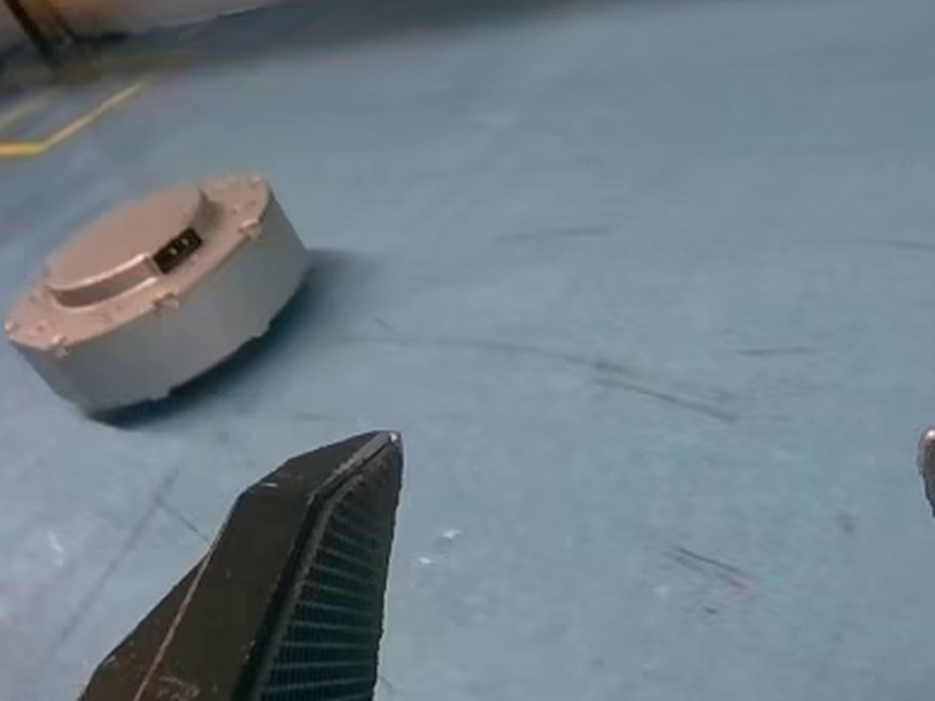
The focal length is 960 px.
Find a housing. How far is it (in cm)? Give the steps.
Position in the image: (158, 296)
Endpoints: (34, 366), (285, 215)
Size in the image = √((285 - 34)² + (366 - 215)²) = 293 px
Physical size ≈ 9.0 cm
Depth = focal length × physical size / size in the image = 960 × 9.0 / 293 = 29.5 cm
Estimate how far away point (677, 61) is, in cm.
38.5
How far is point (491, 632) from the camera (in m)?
0.184
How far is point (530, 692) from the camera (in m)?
0.169
